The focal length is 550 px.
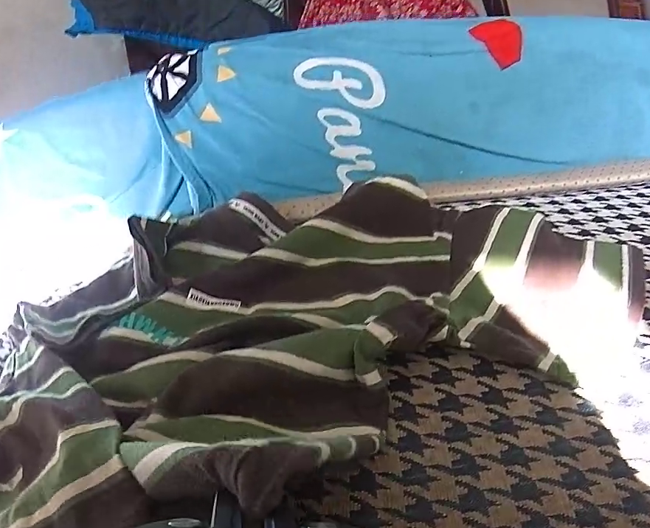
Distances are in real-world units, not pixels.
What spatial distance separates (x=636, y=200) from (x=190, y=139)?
42.8 centimetres

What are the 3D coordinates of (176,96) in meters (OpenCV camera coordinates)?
(-0.140, -0.170, 0.515)

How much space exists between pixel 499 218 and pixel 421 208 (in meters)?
0.065

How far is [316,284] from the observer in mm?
389

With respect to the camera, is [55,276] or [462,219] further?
[55,276]

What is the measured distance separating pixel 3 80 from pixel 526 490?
4.752 ft

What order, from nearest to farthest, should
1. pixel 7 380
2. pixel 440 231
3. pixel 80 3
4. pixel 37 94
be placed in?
pixel 7 380
pixel 440 231
pixel 80 3
pixel 37 94

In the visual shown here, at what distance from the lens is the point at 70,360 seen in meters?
0.334

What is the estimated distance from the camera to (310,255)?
0.406 metres

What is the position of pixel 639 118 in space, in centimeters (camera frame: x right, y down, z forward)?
(34.7, -17.4, 52.1)

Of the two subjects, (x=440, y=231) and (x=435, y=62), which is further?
(x=435, y=62)

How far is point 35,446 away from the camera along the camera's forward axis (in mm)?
243

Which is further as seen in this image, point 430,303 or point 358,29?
point 358,29

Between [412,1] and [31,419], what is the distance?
4.081 ft

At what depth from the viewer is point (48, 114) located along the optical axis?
0.522 meters

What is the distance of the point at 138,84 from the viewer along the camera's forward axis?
522 millimetres

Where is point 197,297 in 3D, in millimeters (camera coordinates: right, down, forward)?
(-89, 23, 377)

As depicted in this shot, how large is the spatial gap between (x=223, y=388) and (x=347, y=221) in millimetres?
188

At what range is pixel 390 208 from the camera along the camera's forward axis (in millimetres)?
437

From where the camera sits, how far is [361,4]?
50.40 inches

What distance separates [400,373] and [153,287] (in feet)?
0.615

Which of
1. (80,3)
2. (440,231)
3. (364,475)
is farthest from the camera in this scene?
(80,3)

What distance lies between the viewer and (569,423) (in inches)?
9.82
